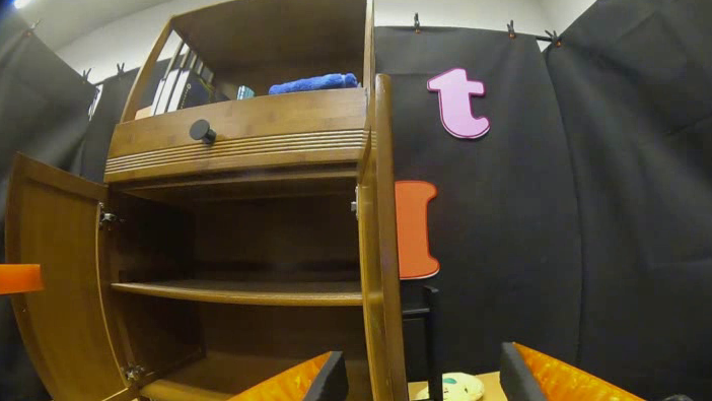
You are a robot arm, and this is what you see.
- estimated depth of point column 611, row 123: 0.77 meters.
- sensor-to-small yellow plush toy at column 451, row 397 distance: 0.59 meters.
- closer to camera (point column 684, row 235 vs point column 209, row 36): Point column 684, row 235.
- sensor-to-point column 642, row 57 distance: 0.60 meters.
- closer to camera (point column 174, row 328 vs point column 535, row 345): Point column 174, row 328.
